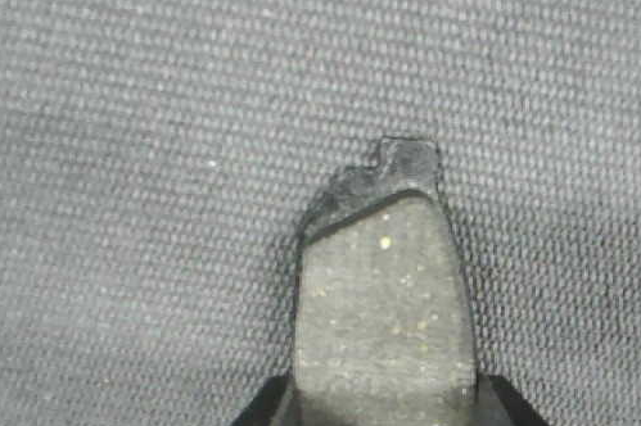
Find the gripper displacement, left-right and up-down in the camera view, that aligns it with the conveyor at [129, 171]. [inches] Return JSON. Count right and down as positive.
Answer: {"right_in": -1.9, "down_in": -1.7}
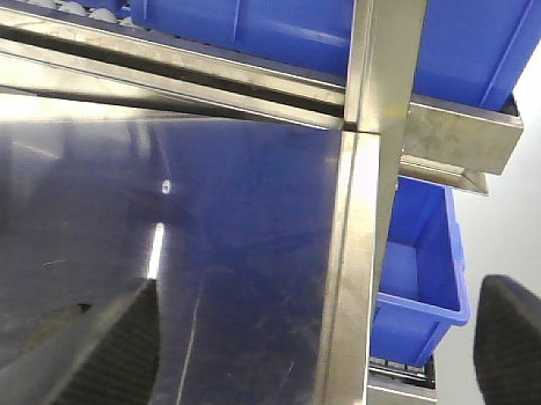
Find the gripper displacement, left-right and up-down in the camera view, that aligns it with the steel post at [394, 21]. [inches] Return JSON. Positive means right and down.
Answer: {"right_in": 2.9, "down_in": -0.6}
